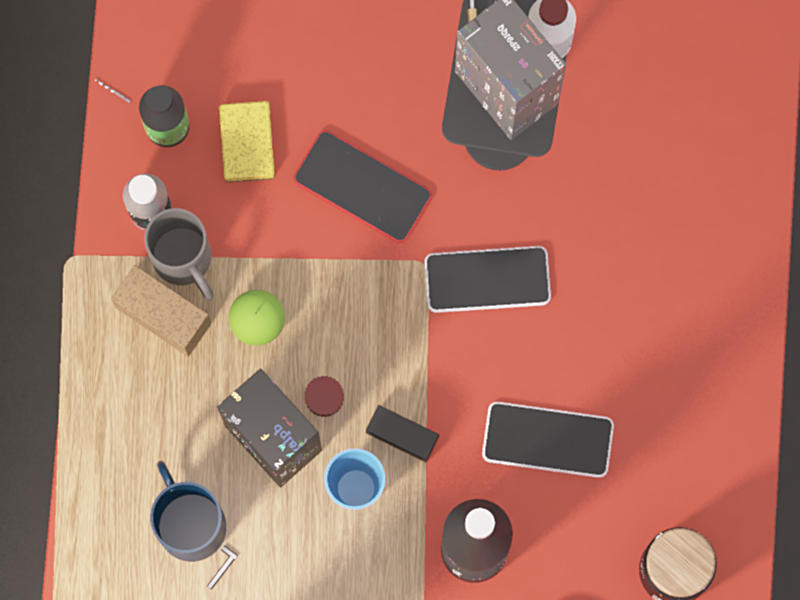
I want to know how far the box @ (161, 310) is from the camera. Give it in m. No need to be exact.

3.8 meters

Work out how far the jar @ (677, 565) is from the phone @ (487, 279). Give it in m. No need to be exact.

0.4 meters

Estimate how far from the lens the bottle @ (476, 540) is. Give it in m. No need to be exact.

3.6 meters

